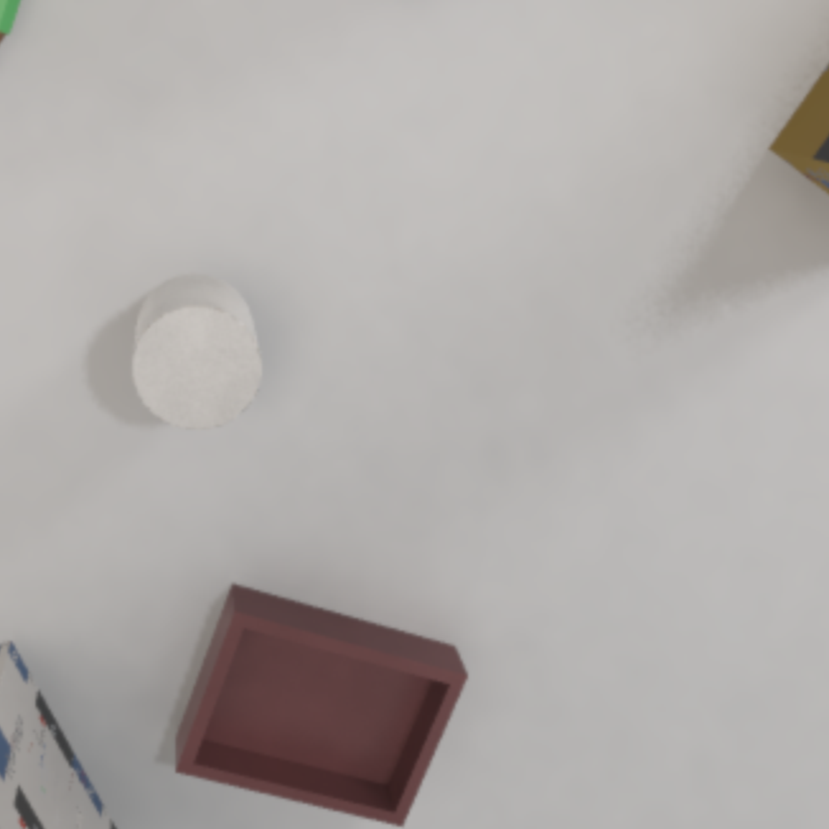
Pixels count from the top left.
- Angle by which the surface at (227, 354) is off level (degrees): 0
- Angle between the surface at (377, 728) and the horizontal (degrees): 0
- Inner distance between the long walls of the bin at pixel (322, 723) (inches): 2
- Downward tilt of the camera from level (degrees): 70
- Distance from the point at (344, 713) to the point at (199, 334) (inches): 6
